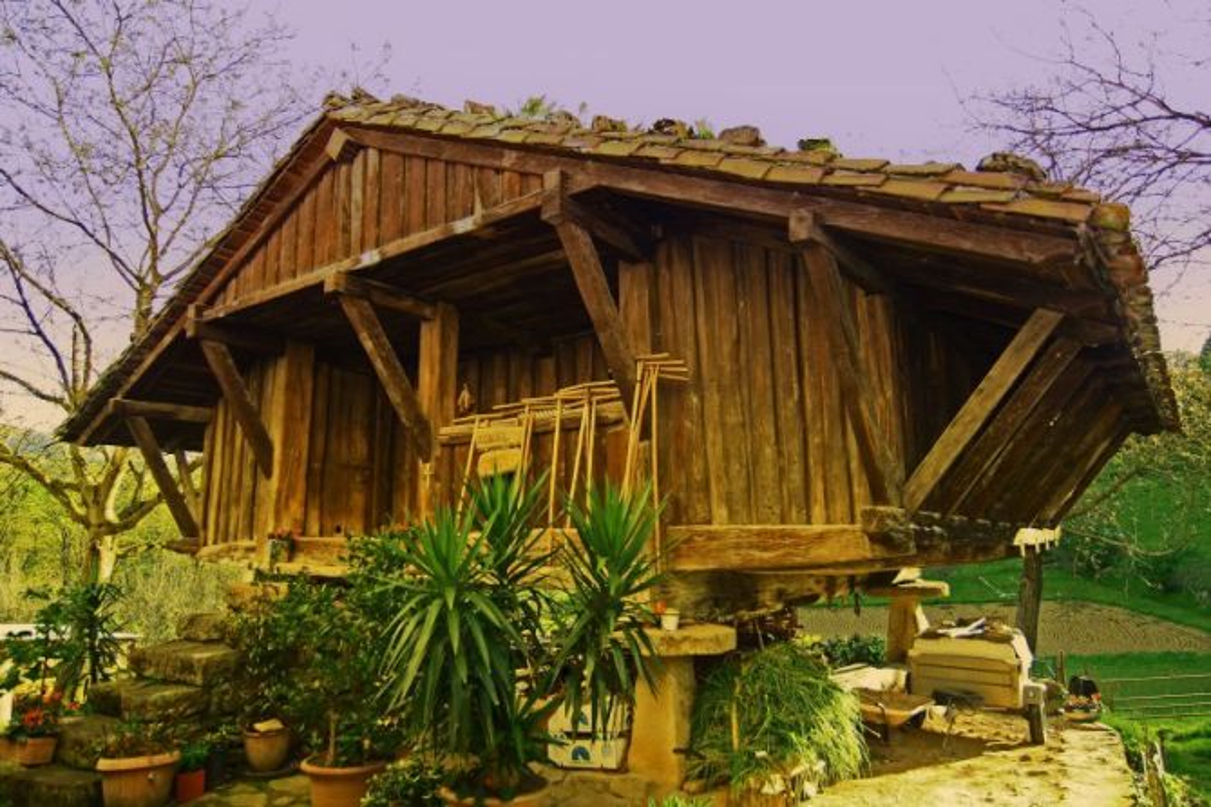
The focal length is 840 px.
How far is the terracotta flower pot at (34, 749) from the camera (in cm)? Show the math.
Edge pixels: (16, 751), (55, 751)
True size ≈ 30.7 cm
Size in the image = 55 − 16 = 39 px
Distance = focal length × true size ÷ size in the image = 840 × 30.7 ÷ 39 = 661.2 cm
